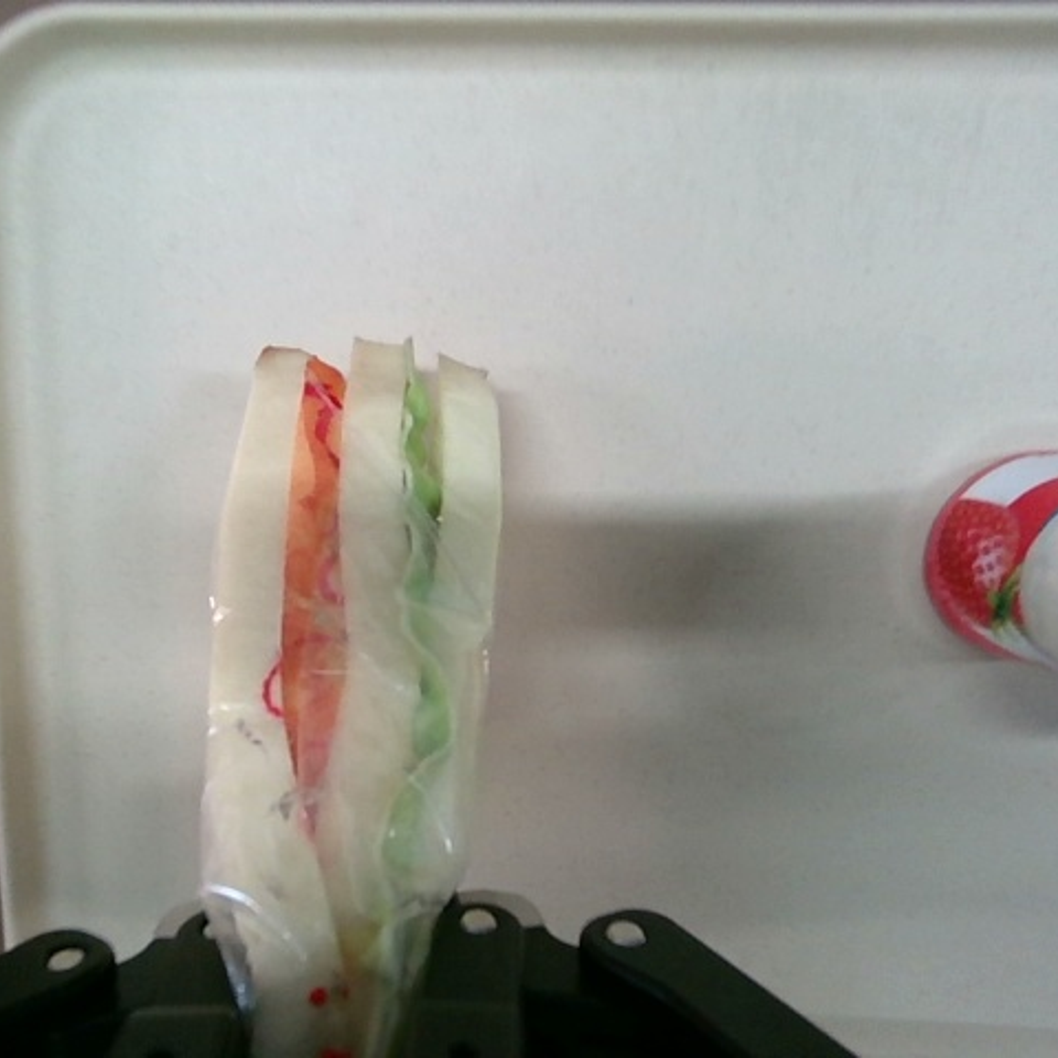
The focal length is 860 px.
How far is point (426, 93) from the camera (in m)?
0.19
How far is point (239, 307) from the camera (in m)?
0.20
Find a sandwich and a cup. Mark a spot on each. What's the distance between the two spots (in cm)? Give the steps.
Sandwich: at (355, 686), depth ≈ 12.5 cm
Cup: at (1026, 563), depth ≈ 17.0 cm
Offset across the image ≈ 13.2 cm
Depth offset = 17.0 - 12.5 = 4.5 cm
Total distance = √(offset across the image² + depth offset²) = √(13.2² + 4.5²) = 13.9 cm
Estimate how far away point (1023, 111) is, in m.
0.19
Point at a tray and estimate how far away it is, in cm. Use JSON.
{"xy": [757, 265], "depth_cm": 19.5}
